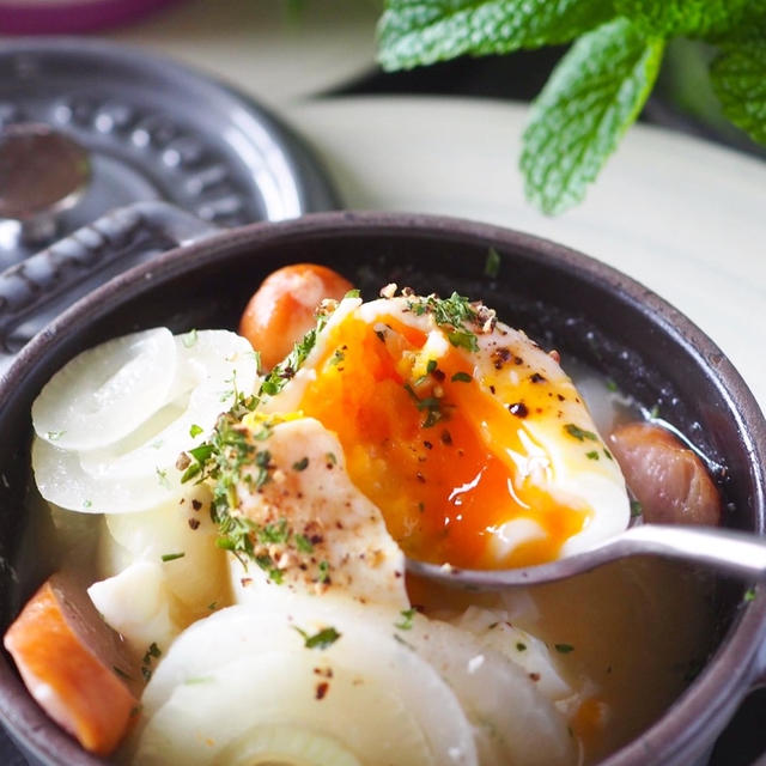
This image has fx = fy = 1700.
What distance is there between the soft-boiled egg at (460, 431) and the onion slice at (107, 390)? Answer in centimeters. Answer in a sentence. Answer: As the crow flies, the soft-boiled egg at (460, 431) to the onion slice at (107, 390) is 5 cm.
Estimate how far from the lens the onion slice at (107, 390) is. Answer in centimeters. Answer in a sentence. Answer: Seen from the camera, the onion slice at (107, 390) lies at a depth of 25 cm.
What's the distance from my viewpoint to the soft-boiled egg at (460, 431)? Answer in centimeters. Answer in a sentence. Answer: The soft-boiled egg at (460, 431) lies at roughly 23 cm from the camera.
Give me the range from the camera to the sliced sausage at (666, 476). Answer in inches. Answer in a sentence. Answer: The range from the camera to the sliced sausage at (666, 476) is 9 in.
